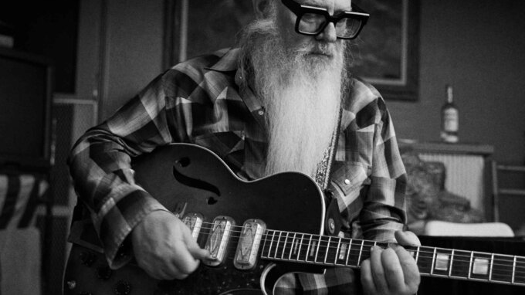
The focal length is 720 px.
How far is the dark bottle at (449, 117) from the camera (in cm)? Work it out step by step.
Opposite edges: (449, 84), (449, 143)
True size ≈ 36.4 cm
Size in the image = 143 − 84 = 59 px
Distance from the camera = focal length × true size ÷ size in the image = 720 × 36.4 ÷ 59 = 444.2 cm
